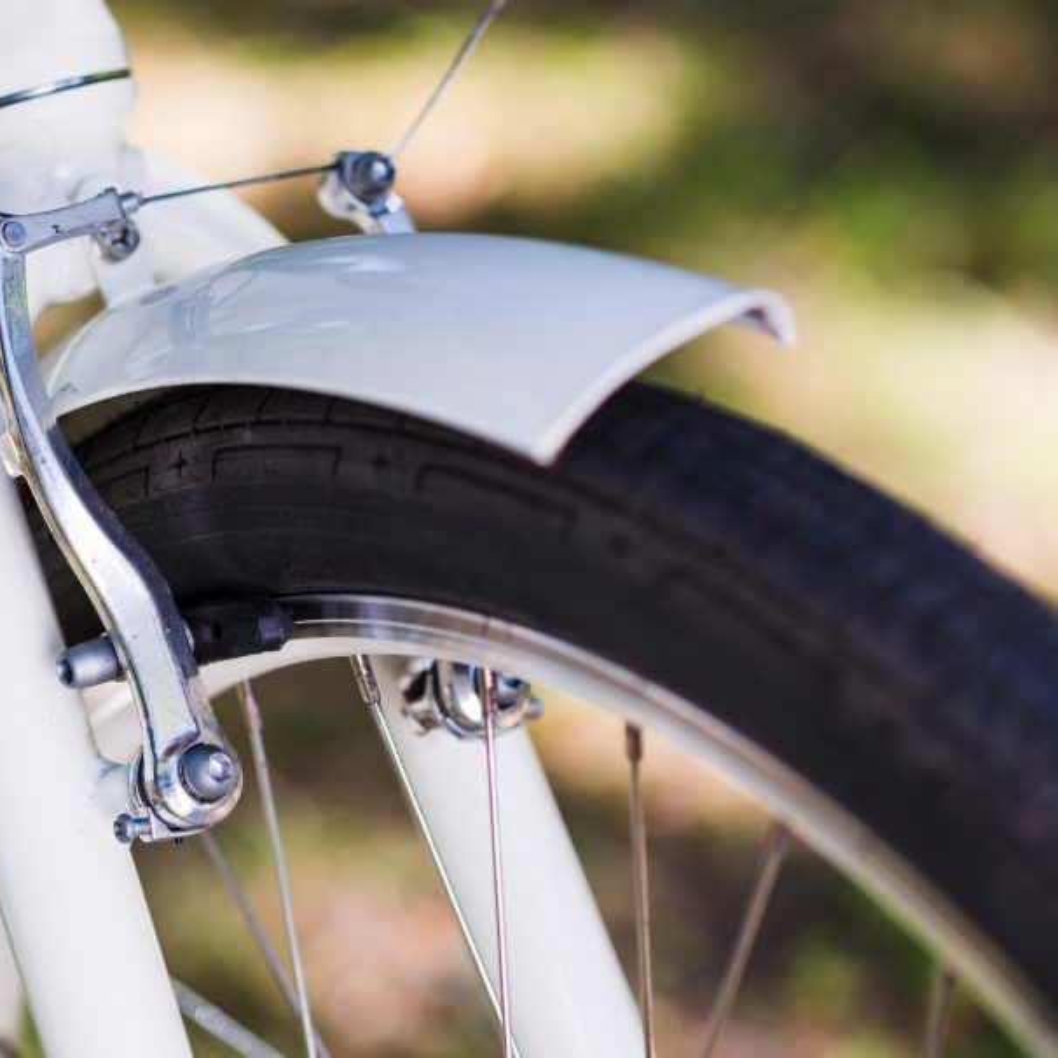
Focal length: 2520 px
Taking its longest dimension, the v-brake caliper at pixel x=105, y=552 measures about 12 centimetres.
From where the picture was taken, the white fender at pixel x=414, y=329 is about 46 centimetres away.
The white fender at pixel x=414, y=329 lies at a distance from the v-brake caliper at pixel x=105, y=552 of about 8 centimetres.
